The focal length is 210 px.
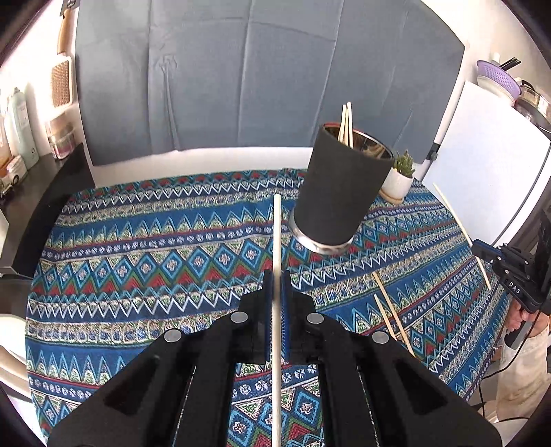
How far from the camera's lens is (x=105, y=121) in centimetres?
31.8

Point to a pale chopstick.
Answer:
(277, 234)

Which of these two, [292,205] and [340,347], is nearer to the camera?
[340,347]

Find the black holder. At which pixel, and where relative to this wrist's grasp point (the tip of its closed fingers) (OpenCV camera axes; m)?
[339,193], offset (0.079, -0.073, 0.118)

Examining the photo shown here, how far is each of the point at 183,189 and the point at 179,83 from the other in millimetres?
230

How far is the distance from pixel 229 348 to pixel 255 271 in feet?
0.68

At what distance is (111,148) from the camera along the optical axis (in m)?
0.37

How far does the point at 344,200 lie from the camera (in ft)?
0.83

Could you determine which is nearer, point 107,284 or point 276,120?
point 107,284

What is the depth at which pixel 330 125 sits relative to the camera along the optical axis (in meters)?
0.27

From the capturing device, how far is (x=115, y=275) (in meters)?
0.22

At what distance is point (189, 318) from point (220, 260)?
8.9cm

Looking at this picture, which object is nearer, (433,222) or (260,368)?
(260,368)

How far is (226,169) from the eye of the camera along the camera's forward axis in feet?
1.72

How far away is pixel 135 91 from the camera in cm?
30.5

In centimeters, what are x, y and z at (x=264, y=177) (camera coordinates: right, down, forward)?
(-2.0, -9.4, 41.8)

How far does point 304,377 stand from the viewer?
0.18 m

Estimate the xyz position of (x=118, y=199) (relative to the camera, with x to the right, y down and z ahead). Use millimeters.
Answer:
(-285, -44, 309)

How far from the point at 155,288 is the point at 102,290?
0.08 meters
